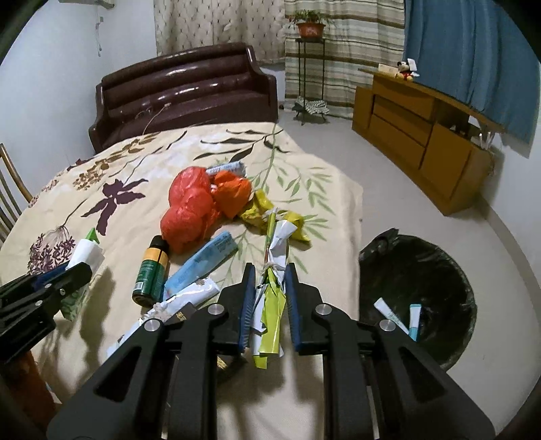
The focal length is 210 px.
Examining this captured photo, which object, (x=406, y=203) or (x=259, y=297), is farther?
(x=406, y=203)

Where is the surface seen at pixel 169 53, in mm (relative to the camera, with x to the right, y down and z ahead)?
(-1227, -2001, 1702)

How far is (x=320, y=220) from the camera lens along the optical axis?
204 mm

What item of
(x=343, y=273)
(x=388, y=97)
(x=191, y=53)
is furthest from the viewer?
(x=191, y=53)

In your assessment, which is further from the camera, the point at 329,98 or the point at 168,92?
the point at 329,98

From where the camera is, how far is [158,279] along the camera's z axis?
151mm

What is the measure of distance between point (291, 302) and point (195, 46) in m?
2.799

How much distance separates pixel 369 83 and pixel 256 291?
8.102ft

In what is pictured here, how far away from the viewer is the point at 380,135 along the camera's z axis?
4.938 ft

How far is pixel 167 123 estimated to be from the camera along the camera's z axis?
1530mm

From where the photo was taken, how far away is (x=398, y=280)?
0.325m

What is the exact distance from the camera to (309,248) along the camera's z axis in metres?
0.181

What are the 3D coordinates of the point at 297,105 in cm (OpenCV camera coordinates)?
(29.0, -124.3, 203.8)

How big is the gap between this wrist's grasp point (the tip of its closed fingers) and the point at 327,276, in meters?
0.058

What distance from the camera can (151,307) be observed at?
14.1 centimetres

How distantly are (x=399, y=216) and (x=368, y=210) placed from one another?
0.650 feet

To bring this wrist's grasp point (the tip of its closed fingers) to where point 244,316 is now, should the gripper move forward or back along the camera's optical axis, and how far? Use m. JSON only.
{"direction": "back", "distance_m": 0.052}

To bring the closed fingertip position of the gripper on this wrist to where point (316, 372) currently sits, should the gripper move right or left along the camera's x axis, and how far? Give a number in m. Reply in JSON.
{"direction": "right", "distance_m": 0.029}

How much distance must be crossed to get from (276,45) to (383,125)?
165.1 cm

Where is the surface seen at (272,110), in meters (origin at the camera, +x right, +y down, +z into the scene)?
(0.011, -1.108, 1.933)

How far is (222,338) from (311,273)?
0.111 m

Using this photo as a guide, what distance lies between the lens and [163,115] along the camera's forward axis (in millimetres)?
1579

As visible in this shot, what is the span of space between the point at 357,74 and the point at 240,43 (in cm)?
140.1

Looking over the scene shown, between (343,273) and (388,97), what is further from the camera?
(388,97)

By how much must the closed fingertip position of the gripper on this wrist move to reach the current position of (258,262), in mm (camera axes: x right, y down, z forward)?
(-12, 1, 46)

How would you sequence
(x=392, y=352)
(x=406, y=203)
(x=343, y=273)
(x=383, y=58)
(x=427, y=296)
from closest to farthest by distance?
(x=392, y=352) → (x=343, y=273) → (x=427, y=296) → (x=406, y=203) → (x=383, y=58)

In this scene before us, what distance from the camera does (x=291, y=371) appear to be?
0.111 meters
